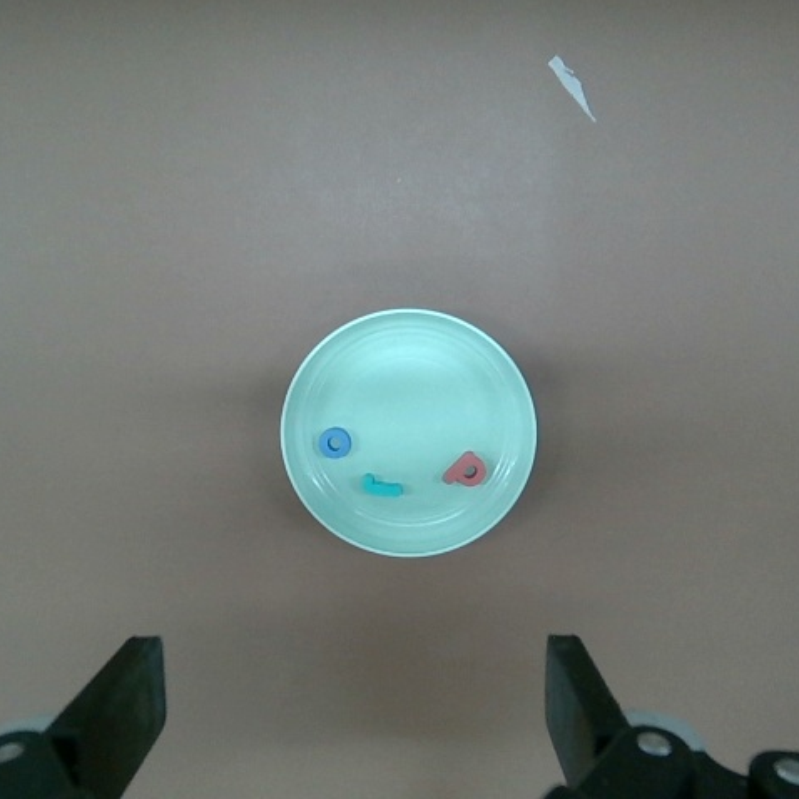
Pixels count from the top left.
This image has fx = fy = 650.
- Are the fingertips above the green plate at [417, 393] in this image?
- No.
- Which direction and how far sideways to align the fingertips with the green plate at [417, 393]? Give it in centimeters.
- Seen from the wrist camera, the green plate is offset from the fingertips by 2.5 cm right.
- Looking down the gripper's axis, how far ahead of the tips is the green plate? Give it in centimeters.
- Along where the gripper points, the separation between its tips and the green plate is 35.7 cm.
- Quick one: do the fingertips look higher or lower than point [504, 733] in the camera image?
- The fingertips are higher in the camera image.
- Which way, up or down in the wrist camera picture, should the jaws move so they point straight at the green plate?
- In my own camera frame, to point at the green plate I have to go up.
